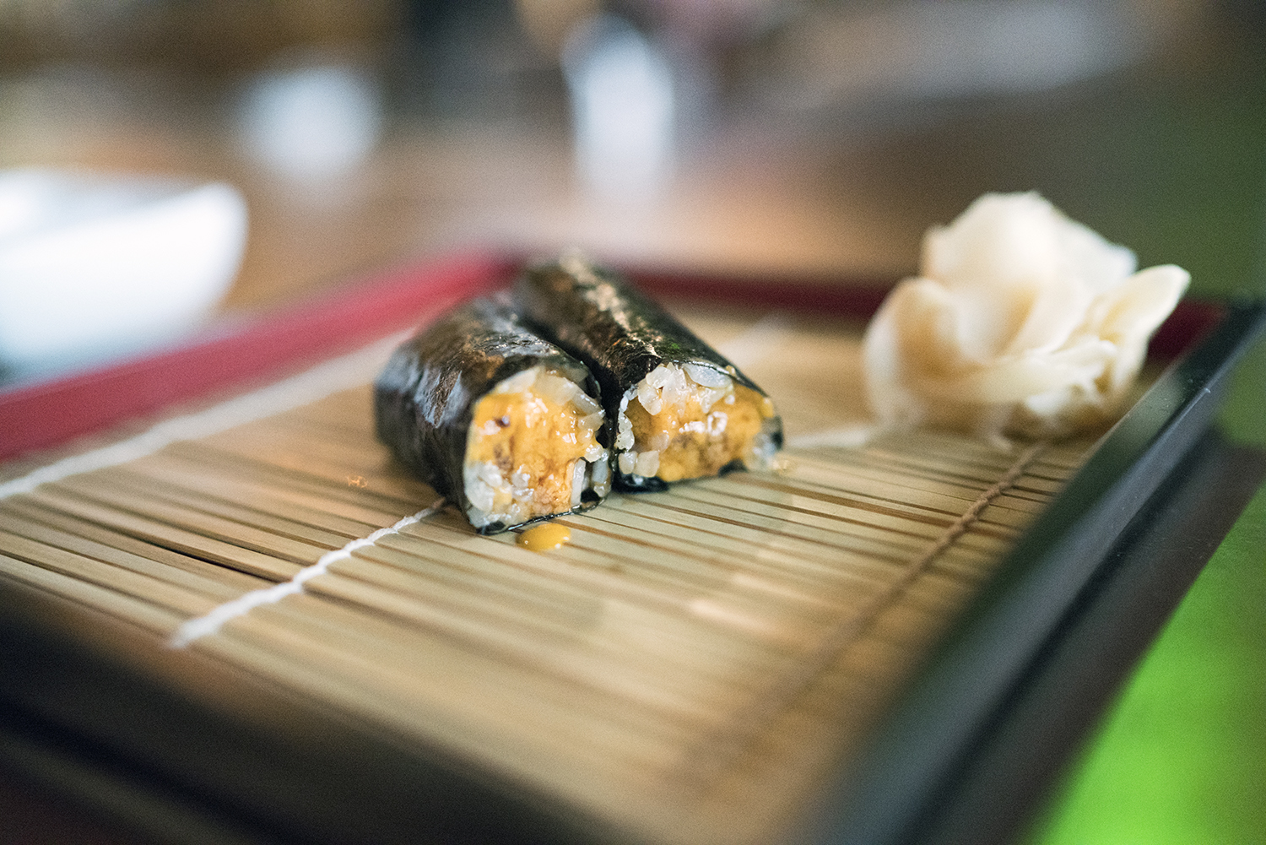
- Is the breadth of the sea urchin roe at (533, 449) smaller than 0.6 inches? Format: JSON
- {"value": false}
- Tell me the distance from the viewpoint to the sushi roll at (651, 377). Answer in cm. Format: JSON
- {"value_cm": 21.1}
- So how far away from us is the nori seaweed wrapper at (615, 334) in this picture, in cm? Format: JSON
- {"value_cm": 22.4}
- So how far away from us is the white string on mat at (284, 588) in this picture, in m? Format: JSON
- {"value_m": 0.187}
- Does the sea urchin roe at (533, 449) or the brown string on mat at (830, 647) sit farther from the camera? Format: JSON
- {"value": "sea urchin roe"}
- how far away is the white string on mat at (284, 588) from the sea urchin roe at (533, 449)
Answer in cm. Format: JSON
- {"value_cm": 4.7}
